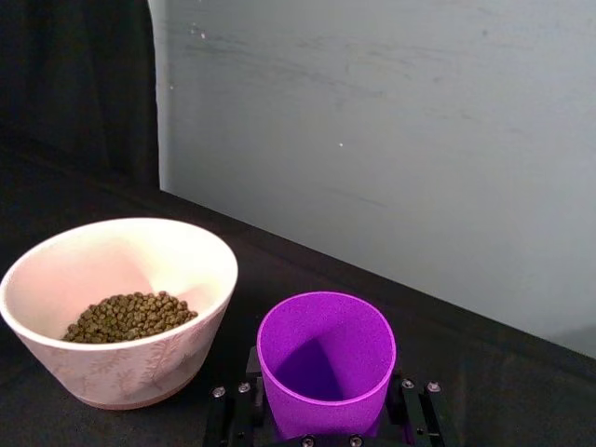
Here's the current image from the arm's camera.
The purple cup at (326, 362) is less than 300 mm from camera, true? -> yes
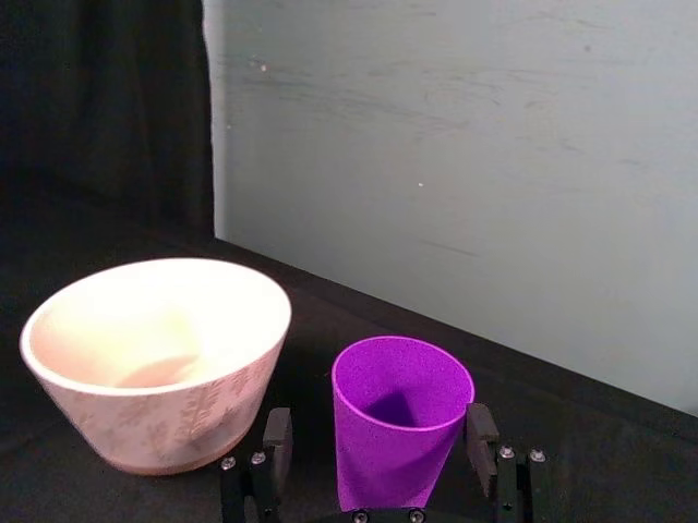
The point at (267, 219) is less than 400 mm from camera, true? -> no
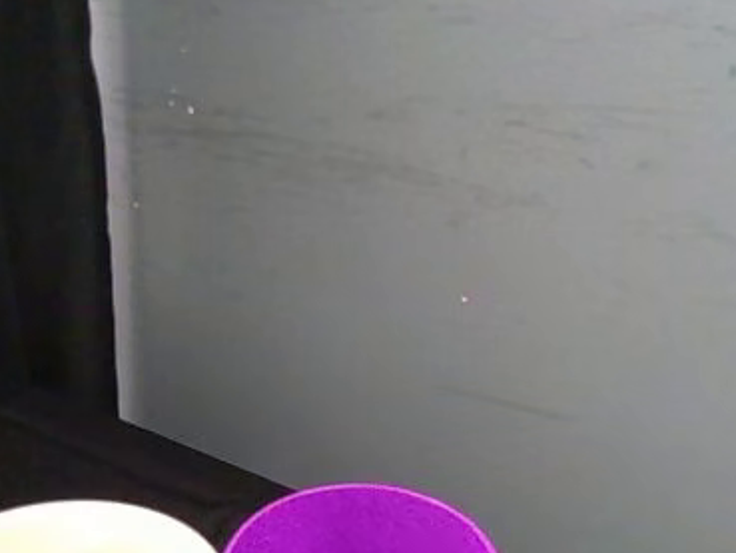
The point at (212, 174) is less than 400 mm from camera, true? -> no
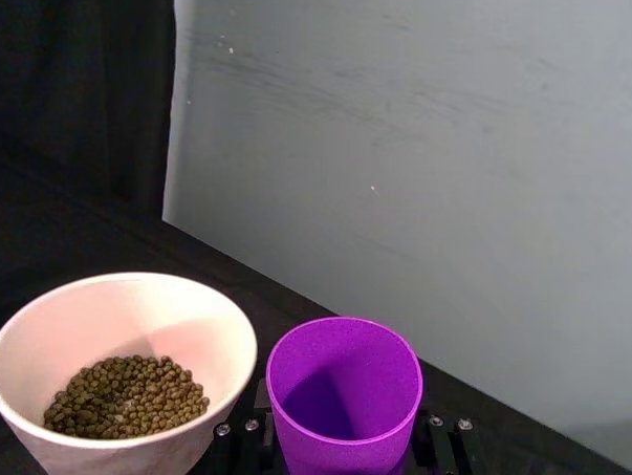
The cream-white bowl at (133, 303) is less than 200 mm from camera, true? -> no
